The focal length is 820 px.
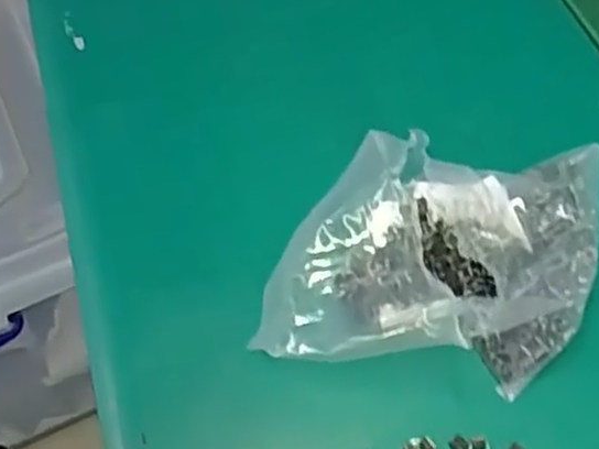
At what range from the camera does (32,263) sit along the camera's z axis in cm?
82.2

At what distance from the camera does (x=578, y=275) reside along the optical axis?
349mm

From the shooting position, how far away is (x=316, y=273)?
36.5 cm

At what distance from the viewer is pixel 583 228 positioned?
363 millimetres

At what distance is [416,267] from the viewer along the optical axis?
354 millimetres

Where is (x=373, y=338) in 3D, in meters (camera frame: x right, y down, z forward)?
(0.031, 0.047, 0.335)

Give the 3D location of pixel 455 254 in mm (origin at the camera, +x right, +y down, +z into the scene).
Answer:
(71, 14, 370)

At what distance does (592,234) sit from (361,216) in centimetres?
10.4

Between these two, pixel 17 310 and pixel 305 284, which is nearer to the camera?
pixel 305 284

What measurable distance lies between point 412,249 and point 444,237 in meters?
0.02

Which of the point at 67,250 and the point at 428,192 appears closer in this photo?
the point at 428,192

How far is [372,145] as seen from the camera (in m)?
0.40

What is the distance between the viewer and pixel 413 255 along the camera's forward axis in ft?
1.18

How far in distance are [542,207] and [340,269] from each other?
0.10m

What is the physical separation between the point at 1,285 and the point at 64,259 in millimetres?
64

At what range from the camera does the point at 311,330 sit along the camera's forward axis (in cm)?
34.6

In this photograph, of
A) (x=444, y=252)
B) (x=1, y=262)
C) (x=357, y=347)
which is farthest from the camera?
(x=1, y=262)

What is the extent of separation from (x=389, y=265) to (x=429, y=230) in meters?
0.03

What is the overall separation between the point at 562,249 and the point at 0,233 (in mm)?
646

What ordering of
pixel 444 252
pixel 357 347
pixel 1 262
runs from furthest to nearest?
pixel 1 262, pixel 444 252, pixel 357 347

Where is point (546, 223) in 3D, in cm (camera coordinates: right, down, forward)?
(11.1, 0.0, 36.4)

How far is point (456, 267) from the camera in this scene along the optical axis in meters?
0.37

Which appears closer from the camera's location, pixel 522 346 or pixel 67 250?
pixel 522 346
